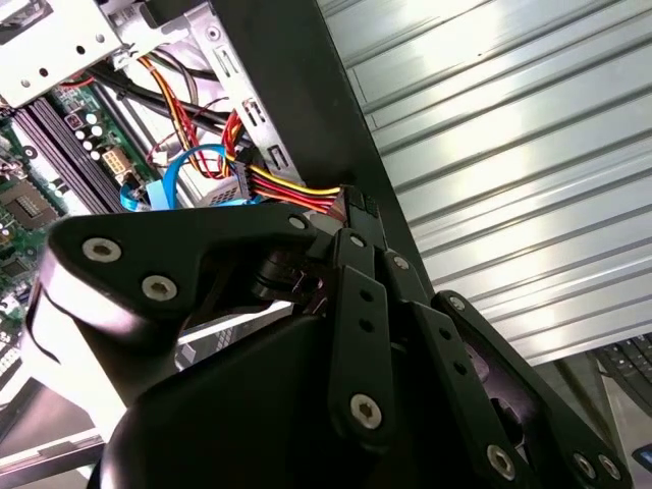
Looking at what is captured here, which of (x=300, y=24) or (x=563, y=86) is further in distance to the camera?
(x=563, y=86)

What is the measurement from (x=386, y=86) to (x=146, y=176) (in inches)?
8.68

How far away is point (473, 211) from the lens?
0.39 m

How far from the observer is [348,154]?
0.581 feet

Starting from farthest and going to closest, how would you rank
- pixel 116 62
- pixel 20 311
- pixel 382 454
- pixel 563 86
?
pixel 20 311 > pixel 563 86 > pixel 116 62 > pixel 382 454

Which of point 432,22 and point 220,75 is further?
point 432,22

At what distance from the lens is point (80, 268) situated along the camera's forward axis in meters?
0.07

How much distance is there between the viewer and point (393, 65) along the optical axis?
322 millimetres

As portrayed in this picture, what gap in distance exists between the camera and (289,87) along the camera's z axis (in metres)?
0.16

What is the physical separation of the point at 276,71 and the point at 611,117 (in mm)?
327

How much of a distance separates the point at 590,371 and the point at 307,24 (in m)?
1.46

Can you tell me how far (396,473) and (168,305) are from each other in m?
0.05

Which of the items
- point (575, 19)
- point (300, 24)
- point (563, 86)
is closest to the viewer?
point (300, 24)

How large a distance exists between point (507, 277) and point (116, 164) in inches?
15.66

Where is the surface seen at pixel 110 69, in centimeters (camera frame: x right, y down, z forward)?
(-14.1, -11.4, 26.3)

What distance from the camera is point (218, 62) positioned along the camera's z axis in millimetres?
160

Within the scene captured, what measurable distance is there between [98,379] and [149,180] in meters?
0.32

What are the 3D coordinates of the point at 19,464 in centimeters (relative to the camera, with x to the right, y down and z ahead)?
(-23.5, 17.1, 30.8)

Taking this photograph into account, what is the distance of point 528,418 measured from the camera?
0.09 meters

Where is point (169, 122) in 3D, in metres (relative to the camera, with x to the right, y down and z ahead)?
(-0.130, -0.101, 0.337)

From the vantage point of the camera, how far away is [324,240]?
12.4 cm

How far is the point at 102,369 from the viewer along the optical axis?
6.9 centimetres
